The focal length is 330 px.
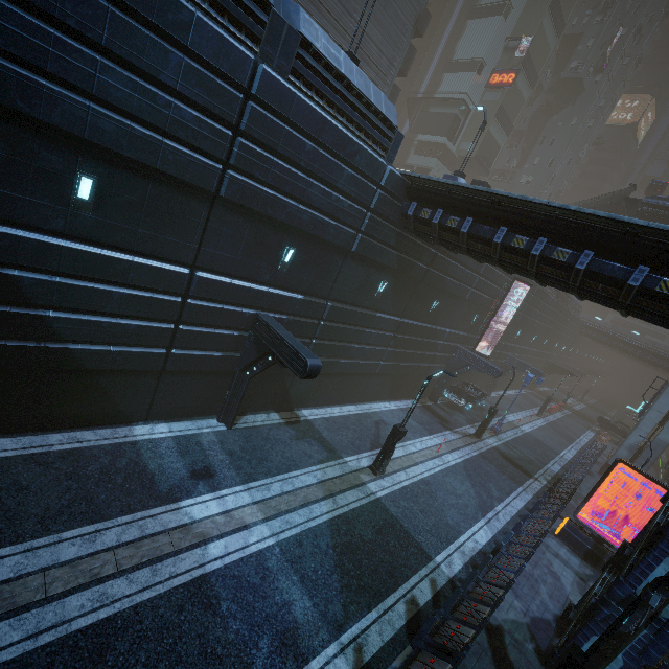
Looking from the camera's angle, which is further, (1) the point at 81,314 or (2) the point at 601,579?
(2) the point at 601,579

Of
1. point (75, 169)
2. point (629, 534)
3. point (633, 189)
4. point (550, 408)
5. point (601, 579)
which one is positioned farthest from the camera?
point (550, 408)

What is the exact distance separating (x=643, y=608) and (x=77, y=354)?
1846cm

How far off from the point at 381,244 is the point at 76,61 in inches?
440

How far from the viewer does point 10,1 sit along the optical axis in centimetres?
615

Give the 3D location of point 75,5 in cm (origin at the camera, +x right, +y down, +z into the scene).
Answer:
(-503, -639, 650)

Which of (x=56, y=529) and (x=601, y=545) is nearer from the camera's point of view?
(x=56, y=529)

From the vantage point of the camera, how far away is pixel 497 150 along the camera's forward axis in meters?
45.4

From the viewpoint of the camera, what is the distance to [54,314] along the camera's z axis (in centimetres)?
868

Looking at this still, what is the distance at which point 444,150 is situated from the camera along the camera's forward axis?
43.5 metres

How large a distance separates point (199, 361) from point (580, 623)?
14588 millimetres

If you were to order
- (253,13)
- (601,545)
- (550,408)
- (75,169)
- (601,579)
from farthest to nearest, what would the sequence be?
(550,408) > (601,545) > (601,579) > (253,13) > (75,169)

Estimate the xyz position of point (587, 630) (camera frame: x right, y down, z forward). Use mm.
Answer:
(6897, 8063, 9102)

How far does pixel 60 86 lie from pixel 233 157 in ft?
12.6

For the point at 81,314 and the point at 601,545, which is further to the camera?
the point at 601,545

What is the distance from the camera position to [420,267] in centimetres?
1770

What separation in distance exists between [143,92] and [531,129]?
224 ft

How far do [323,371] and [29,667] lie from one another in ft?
41.3

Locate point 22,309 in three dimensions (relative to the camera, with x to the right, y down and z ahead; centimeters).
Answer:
(-769, -61, 824)

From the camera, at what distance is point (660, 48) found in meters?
65.6

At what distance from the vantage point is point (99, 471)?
961 centimetres

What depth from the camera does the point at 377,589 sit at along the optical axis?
984cm

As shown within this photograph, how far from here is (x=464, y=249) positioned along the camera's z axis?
13094 mm
